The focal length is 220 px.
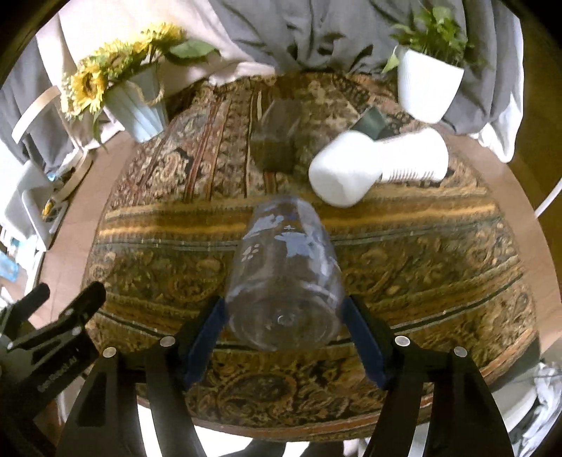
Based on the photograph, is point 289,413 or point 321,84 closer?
point 289,413

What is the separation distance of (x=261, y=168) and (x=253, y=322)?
0.220 meters

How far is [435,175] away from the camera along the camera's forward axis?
0.712 feet

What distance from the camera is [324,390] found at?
150mm

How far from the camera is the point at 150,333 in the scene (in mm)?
186

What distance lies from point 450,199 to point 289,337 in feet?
0.936

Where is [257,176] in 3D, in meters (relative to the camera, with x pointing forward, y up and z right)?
(0.274, 0.084, -0.035)

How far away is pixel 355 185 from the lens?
0.647 feet

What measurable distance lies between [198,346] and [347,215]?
203 mm

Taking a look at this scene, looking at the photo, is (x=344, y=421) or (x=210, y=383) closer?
(x=344, y=421)

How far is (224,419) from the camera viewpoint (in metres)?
0.141

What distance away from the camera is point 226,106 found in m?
0.404

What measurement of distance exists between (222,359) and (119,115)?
0.495 meters

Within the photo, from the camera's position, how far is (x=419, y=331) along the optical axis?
0.163 metres

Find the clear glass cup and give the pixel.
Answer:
(286, 281)

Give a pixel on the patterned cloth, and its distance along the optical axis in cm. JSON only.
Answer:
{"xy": [438, 266], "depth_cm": 19.1}

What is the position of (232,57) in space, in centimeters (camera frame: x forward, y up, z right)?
(37.9, 45.1, -12.6)

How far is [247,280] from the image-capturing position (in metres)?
0.103

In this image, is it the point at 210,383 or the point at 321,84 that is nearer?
the point at 210,383
